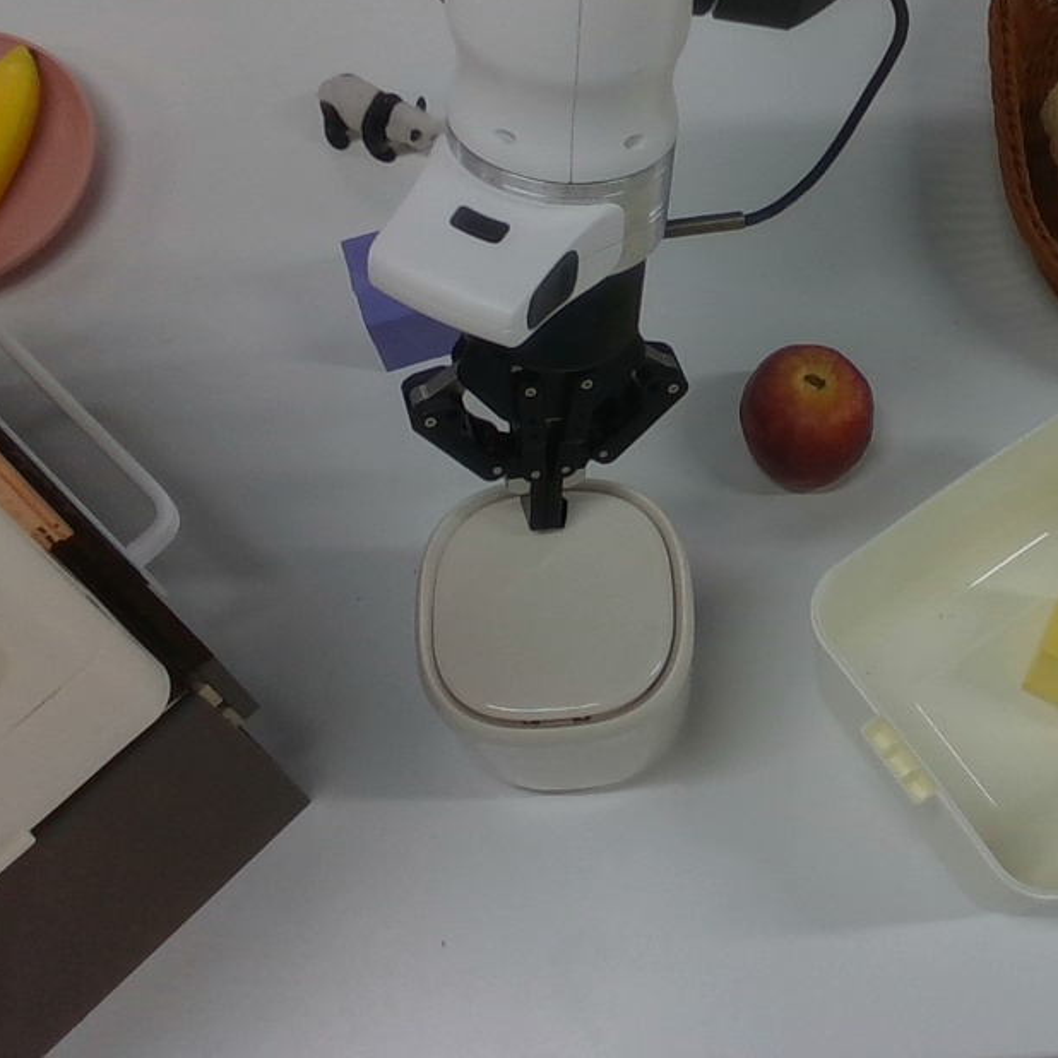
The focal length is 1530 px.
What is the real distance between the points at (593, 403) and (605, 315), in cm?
6.8
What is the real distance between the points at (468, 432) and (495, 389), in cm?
2.9
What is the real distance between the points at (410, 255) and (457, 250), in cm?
1.7
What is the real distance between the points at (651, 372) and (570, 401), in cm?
4.2
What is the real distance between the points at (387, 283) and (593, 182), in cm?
8.2
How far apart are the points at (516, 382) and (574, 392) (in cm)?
2.6
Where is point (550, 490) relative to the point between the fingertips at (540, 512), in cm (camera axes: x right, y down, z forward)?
0.8, -1.2, -2.4
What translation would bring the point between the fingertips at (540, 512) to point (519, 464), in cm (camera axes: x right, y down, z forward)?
-0.3, -2.4, -4.7
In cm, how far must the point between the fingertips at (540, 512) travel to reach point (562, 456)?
5.4
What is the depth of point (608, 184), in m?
0.553
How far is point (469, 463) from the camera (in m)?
0.683
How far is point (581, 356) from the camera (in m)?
0.622
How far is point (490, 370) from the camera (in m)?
0.648
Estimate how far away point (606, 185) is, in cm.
55.4
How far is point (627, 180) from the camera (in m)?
0.557
